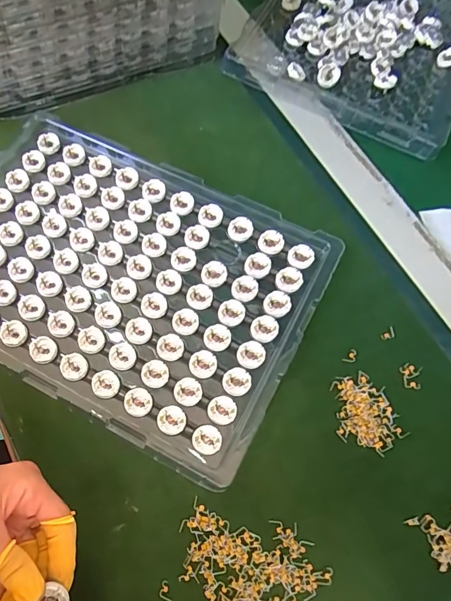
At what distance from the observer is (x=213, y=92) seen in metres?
0.521

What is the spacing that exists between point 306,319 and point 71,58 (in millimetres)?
354

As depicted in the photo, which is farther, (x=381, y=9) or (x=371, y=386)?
(x=381, y=9)

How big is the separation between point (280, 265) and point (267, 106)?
0.700ft

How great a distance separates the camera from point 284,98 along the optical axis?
53.8 cm

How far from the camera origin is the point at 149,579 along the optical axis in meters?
0.274

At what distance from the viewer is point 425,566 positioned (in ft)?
1.051

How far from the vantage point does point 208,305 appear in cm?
38.6

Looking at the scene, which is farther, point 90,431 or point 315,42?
point 315,42

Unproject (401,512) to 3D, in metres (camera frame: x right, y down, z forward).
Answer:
(0.132, 0.170, 0.337)

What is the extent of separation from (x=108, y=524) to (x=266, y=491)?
126mm

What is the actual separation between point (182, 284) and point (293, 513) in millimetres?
213

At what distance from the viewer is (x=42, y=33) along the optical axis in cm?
41.8

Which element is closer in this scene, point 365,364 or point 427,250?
point 365,364

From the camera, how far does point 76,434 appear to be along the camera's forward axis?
311mm

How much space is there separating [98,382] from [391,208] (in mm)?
343

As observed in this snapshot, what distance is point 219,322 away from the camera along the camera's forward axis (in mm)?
378

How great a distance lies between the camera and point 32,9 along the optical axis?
39.6cm

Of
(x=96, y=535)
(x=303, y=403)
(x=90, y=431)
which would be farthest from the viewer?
(x=303, y=403)

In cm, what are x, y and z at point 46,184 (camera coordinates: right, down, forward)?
(-18.3, -10.9, 41.4)

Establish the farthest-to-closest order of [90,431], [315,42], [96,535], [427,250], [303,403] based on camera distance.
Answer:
[315,42] > [427,250] > [303,403] > [90,431] > [96,535]

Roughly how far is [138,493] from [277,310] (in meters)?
0.200

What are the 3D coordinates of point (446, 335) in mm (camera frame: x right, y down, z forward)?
(188, 41, 426)
